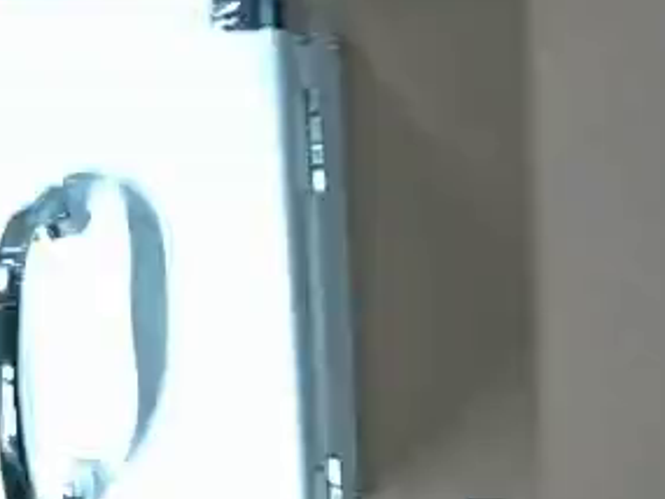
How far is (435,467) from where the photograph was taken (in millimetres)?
454

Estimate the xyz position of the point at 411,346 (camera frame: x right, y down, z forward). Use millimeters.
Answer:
(38, 47, 446)

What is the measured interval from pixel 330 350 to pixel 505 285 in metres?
0.115

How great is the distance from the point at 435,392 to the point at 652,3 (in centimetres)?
20.8

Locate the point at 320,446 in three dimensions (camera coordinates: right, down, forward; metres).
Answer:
(-0.004, 0.070, 0.325)

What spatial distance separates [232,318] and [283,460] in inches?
1.98

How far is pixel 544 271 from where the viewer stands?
0.434 metres

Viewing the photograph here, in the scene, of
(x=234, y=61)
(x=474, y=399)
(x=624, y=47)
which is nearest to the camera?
(x=234, y=61)

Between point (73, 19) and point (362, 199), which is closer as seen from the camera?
point (73, 19)

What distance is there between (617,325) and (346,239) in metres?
0.134

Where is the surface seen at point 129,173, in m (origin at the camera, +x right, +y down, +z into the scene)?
(-0.065, -0.025, 0.288)

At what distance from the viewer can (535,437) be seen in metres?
0.446

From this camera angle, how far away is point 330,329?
363 millimetres

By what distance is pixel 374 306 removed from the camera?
0.444 m

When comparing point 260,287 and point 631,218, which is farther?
point 631,218

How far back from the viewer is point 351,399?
0.432 m

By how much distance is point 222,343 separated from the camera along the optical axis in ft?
0.970

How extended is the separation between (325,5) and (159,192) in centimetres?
17.6

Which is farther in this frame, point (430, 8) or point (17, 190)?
point (430, 8)

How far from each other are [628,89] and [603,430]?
0.531 feet

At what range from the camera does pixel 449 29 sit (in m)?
0.421

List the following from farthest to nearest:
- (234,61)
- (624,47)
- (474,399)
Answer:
(474,399) → (624,47) → (234,61)

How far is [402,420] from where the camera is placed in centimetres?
45.2
